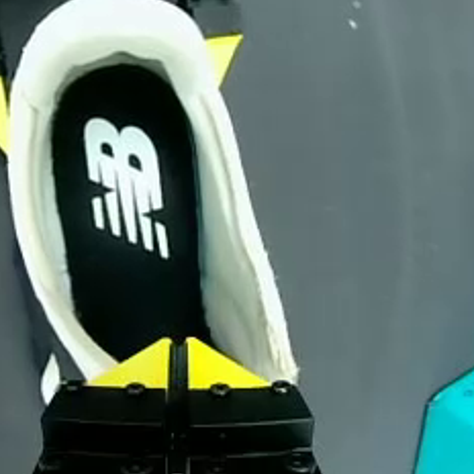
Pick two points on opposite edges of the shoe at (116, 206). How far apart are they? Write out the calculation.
Real span ≈ 7.4 cm
Opposite edges: (16, 235), (242, 172)
Span in pixels = √((242 - 16)² + (235 - 172)²) = 235 px
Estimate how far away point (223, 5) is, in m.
0.16
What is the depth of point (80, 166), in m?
0.17
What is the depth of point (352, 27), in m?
0.24
